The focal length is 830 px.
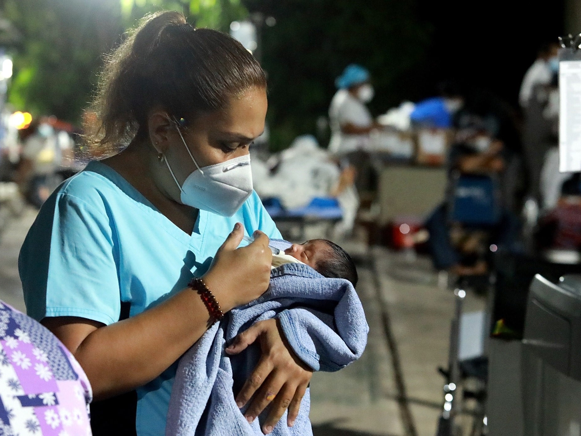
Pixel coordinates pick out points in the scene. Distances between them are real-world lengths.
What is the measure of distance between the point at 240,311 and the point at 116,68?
0.62 meters

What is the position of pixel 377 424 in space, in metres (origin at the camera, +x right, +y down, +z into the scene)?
(0.50, 1.20, 4.80)

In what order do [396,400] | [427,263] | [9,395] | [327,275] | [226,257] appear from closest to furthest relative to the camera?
[9,395]
[226,257]
[327,275]
[396,400]
[427,263]

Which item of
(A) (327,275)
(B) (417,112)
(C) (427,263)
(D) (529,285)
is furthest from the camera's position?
(B) (417,112)

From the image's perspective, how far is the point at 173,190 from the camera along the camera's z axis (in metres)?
1.79

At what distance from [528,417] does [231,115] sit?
5.42 feet

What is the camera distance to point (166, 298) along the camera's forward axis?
1686mm

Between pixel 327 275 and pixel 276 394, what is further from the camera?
pixel 327 275

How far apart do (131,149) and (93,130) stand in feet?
0.58

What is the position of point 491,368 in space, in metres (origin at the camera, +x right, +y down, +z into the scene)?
(0.72, 0.54, 2.98)

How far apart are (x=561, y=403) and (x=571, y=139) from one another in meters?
0.77

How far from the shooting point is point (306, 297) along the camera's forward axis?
180cm

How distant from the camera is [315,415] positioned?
4.92 m

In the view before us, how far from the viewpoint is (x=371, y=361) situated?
6074 mm

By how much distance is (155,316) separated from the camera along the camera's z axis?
1548 mm

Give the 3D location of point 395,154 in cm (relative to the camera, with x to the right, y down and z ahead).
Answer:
(143, -86, 1127)

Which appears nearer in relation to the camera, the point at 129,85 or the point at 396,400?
the point at 129,85

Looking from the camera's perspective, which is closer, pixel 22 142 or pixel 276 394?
pixel 276 394

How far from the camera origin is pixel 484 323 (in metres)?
4.04

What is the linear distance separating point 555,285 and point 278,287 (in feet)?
3.59

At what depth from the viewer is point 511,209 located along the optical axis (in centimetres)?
1062

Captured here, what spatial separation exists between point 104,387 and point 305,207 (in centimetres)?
675

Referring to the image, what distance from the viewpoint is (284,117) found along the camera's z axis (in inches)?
762
